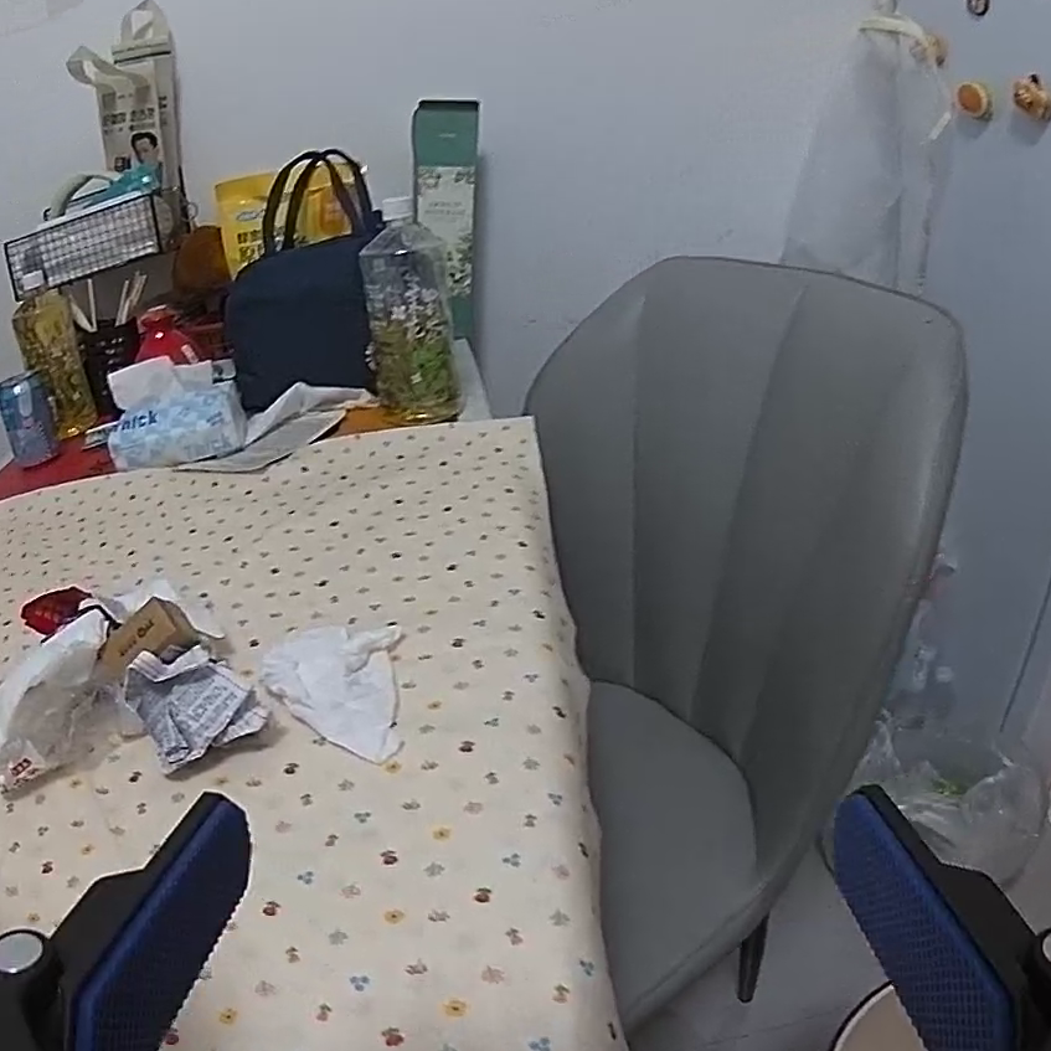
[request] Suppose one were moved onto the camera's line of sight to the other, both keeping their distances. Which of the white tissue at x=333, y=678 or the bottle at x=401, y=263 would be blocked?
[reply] The bottle.
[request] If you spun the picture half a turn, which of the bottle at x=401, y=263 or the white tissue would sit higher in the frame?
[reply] The white tissue.
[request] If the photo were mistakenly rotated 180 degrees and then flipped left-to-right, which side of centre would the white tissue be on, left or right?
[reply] Left.
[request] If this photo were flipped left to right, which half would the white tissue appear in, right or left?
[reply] Right.
